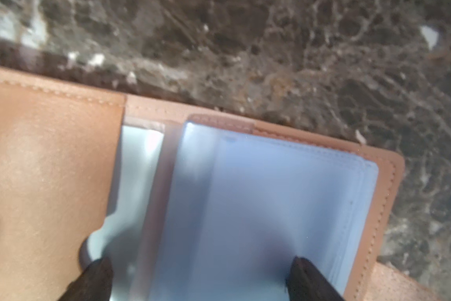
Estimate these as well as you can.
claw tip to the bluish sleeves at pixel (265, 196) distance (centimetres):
3.5
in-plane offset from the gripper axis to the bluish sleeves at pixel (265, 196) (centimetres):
2.4 right and 2.3 up
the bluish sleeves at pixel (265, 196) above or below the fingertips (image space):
above
